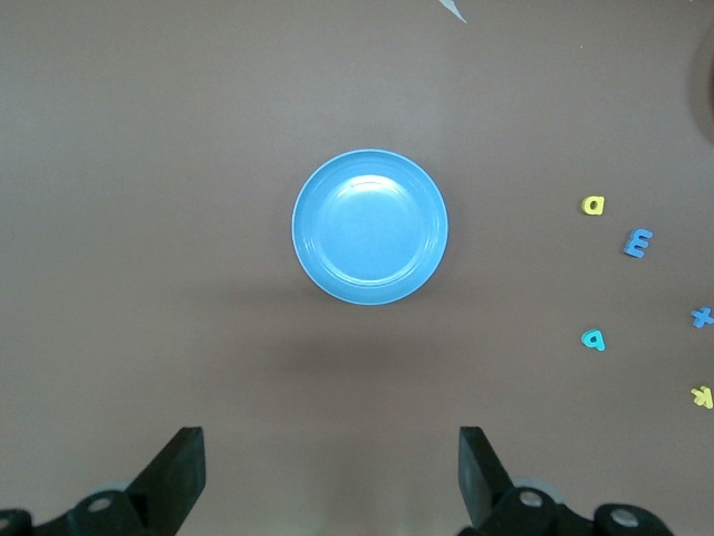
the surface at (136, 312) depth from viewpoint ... 59.2cm.
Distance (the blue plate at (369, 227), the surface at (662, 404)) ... 49.6cm.
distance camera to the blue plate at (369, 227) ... 56.6cm.
